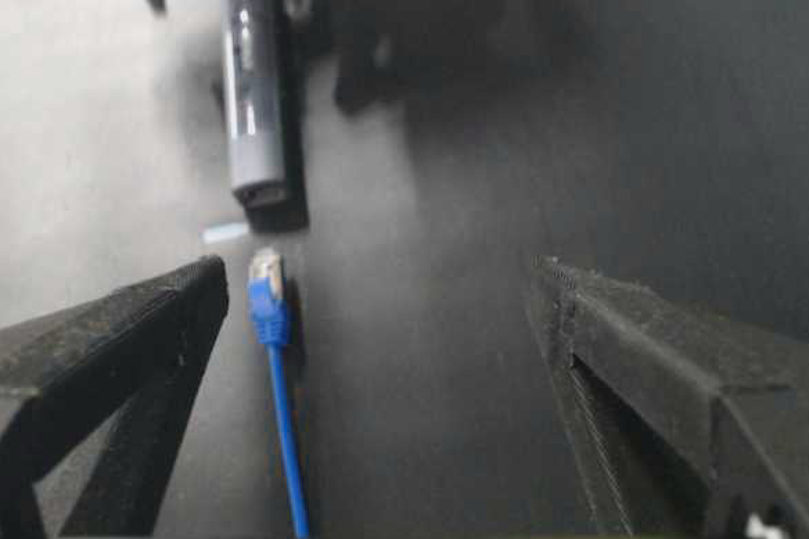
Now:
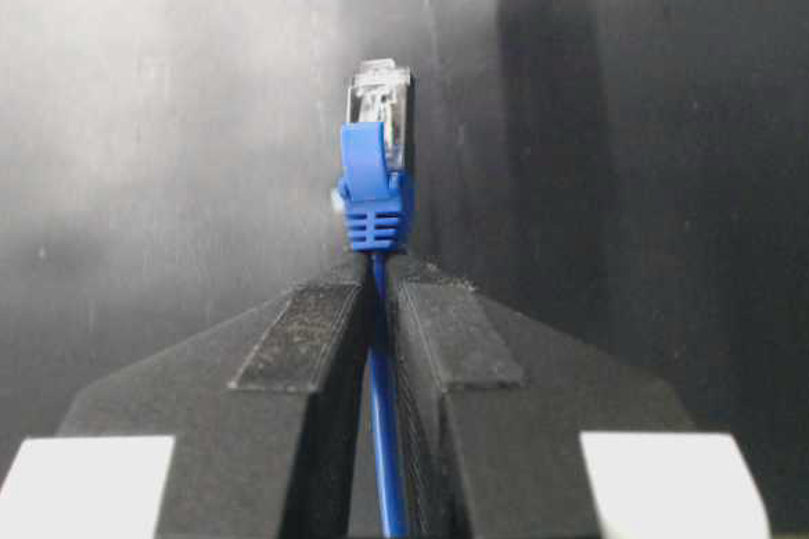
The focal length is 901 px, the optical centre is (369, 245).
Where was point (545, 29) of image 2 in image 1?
[361, 94]
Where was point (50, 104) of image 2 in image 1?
[21, 163]
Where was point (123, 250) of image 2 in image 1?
[71, 253]
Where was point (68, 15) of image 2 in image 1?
[35, 106]
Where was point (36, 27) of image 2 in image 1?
[12, 114]
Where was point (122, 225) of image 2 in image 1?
[71, 237]
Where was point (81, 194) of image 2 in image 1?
[41, 219]
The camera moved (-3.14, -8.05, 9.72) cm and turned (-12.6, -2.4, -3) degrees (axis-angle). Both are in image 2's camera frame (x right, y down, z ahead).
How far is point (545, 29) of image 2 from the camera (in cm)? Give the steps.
Match in image 1: (361, 94)
Lens distortion: small
With the camera's turn undone = (361, 94) rotated by (12.6, 2.4, 3) degrees = (413, -120)
Parallax in y = -120 - 29 = -149 px
Pixels from centre = -120 - 245 = -365 px
Depth = (focal length * move down - pixels from centre * move ahead) / parallax = (901 * (-8.05) - (-365) * 9.72) / (-149) = (-7253.05 - (-3547.8)) / (-149) = -3705.25 / (-149) = 24.9 cm
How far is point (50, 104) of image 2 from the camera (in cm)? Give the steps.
Match in image 1: (21, 163)
Lens distortion: small
With the camera's turn undone = (21, 163) rotated by (12.6, 2.4, 3) degrees = (59, -59)
Parallax in y = -59 - 104 = -163 px
Pixels from centre = -59 - 245 = -304 px
Depth = (focal length * move down - pixels from centre * move ahead) / parallax = (901 * (-8.05) - (-304) * 9.72) / (-163) = (-7253.05 - (-2954.88)) / (-163) = -4298.17 / (-163) = 26.4 cm
